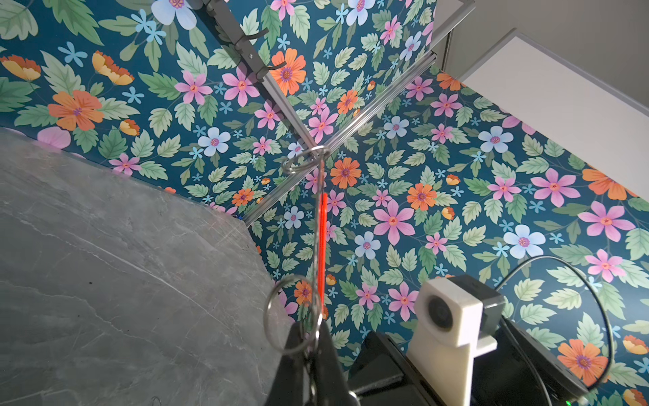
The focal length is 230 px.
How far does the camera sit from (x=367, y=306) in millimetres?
726

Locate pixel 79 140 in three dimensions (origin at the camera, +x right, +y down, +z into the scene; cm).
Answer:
(-47.2, -12.4, 46.2)

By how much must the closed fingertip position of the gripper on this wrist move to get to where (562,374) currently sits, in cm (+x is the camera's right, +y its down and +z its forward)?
(18.8, 6.6, 7.5)

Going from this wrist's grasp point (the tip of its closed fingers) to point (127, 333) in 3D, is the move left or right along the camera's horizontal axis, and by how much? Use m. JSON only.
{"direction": "left", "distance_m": 0.272}

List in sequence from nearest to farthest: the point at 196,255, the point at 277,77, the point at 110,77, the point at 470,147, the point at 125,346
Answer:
1. the point at 125,346
2. the point at 110,77
3. the point at 196,255
4. the point at 277,77
5. the point at 470,147

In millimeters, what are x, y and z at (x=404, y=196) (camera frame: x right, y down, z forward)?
(314, -27, 768)

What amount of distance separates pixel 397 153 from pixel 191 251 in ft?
2.35

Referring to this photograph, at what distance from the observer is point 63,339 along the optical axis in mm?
275

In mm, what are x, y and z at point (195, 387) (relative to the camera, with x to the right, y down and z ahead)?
(-188, 276, 367)

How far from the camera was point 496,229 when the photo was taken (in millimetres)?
647

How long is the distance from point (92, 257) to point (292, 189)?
654mm

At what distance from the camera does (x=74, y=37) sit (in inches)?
14.43

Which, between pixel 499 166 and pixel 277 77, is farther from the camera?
pixel 499 166

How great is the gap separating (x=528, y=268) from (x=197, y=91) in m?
0.93

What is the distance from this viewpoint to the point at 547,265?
58.6 centimetres

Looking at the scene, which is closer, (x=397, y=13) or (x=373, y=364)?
(x=373, y=364)

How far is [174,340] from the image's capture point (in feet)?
1.27

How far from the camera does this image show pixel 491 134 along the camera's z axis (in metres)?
0.71

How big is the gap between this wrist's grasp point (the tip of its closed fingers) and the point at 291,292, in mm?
777

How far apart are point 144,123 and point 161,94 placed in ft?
0.24

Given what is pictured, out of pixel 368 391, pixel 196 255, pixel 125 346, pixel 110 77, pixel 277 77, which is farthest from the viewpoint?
pixel 277 77

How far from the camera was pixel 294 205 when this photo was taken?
0.92m

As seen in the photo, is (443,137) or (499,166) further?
(443,137)

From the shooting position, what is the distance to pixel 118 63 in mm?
418

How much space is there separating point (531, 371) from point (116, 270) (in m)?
0.54

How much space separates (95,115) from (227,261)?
1.382ft

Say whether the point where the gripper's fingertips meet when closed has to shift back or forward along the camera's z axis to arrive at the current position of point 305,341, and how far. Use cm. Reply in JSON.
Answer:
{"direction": "back", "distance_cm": 1.7}
